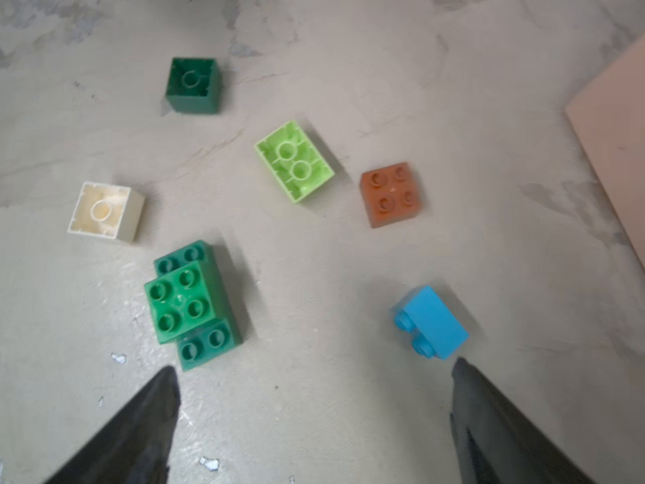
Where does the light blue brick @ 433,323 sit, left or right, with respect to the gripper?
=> right
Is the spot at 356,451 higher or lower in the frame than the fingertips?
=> lower
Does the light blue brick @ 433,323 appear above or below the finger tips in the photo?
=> above
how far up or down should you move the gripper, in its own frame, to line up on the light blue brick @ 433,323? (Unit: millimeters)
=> down: 48
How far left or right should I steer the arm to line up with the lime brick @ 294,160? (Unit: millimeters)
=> left: 16
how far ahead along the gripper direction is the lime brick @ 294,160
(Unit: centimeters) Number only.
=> 15.0
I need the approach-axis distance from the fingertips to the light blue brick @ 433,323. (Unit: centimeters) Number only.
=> 7.4
